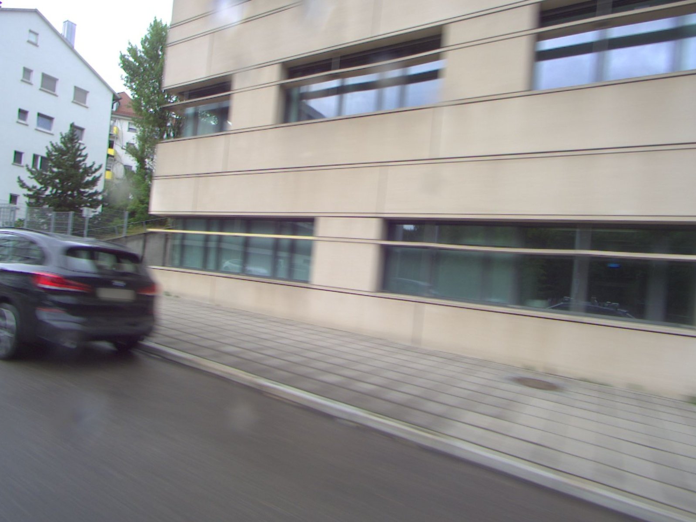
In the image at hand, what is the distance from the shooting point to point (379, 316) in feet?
32.9

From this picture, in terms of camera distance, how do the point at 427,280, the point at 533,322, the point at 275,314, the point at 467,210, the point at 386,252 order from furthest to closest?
the point at 275,314 > the point at 386,252 > the point at 427,280 > the point at 467,210 > the point at 533,322

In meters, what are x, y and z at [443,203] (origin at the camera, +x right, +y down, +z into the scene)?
(2.06, -1.20, 9.46)

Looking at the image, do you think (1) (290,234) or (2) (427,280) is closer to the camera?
(2) (427,280)

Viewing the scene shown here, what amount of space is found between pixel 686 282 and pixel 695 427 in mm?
2873

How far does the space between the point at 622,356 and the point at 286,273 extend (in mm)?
8084

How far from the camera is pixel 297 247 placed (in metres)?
12.2

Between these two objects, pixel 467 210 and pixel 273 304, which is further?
pixel 273 304

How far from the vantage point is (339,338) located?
9.96 meters

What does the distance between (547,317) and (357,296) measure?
409 cm

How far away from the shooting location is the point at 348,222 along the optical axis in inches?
418

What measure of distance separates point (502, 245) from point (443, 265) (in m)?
1.38

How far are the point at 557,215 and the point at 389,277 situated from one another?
3979 mm

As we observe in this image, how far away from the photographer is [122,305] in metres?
5.52

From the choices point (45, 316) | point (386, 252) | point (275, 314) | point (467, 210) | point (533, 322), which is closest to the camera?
point (45, 316)

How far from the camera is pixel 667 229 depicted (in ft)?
25.5

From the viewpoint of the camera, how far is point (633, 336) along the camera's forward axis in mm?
7610

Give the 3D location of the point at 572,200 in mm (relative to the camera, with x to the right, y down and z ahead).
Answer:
(4181, -1087, 8232)

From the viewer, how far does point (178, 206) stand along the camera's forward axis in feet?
45.8

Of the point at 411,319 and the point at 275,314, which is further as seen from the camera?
the point at 275,314

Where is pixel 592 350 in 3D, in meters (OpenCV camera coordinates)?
(4.38, 1.55, 7.87)

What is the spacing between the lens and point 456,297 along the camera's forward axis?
9.74 meters

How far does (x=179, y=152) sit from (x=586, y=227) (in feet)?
39.5
